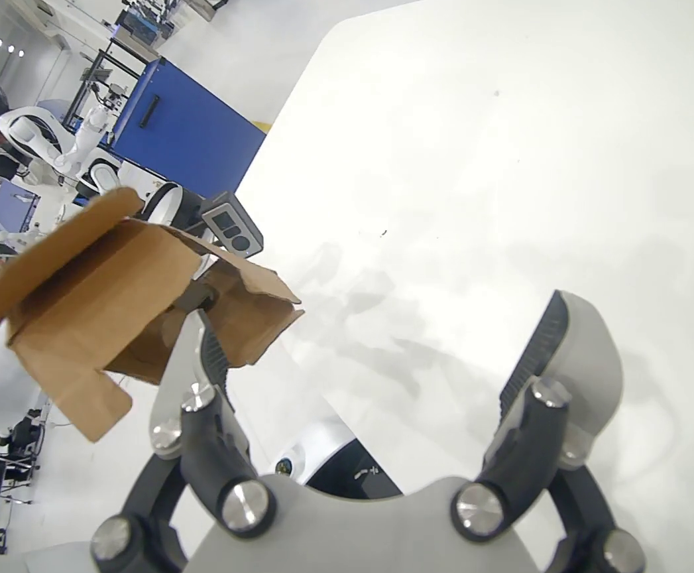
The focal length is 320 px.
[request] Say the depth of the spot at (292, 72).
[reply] 254.5 centimetres
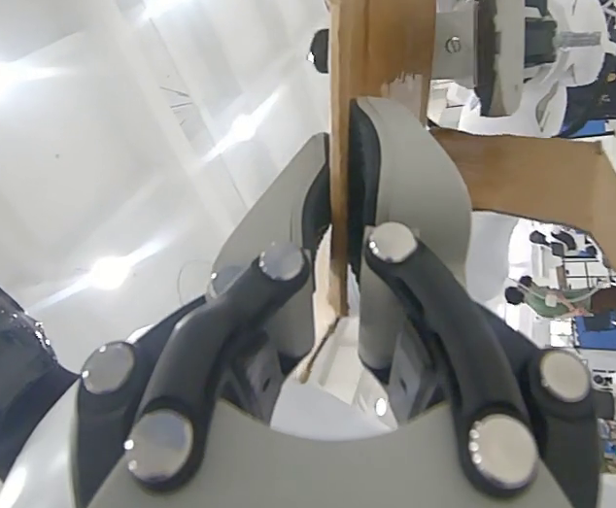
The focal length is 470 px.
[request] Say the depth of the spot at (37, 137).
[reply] 415.3 centimetres
